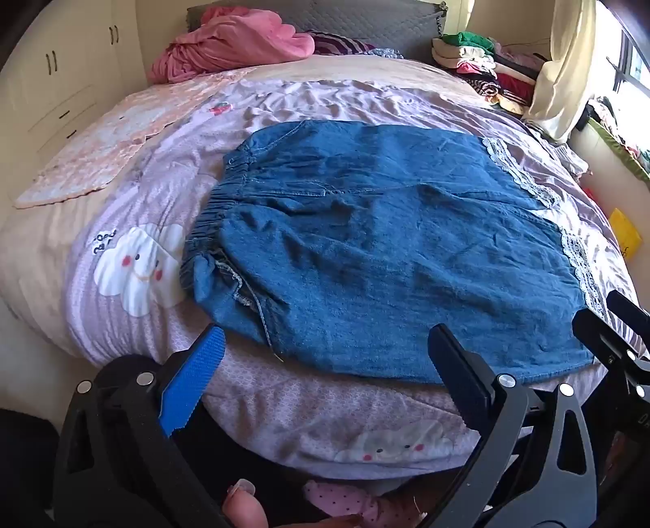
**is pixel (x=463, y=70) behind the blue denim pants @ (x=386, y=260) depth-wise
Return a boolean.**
True

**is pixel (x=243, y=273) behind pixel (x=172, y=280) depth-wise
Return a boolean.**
False

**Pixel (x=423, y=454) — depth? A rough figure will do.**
16 centimeters

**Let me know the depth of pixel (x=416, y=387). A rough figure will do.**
16 centimeters

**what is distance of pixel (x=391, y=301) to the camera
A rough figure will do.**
19 centimeters

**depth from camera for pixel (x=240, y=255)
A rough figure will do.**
18 centimeters

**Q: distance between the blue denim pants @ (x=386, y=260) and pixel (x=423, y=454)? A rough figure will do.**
18 centimeters

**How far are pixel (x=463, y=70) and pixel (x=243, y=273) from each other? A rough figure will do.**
184 centimeters

